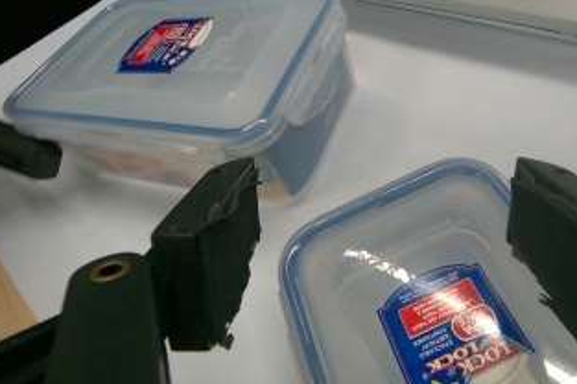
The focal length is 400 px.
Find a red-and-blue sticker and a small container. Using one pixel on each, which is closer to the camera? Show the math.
Red-and-blue sticker: pixel (459, 342), depth: about 11.8 cm
Small container: pixel (200, 80), depth: about 20.5 cm
Depths: 11.8 < 20.5
Closer to the camera: red-and-blue sticker
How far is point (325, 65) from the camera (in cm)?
22.1
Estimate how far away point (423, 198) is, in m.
0.153
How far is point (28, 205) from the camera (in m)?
0.286
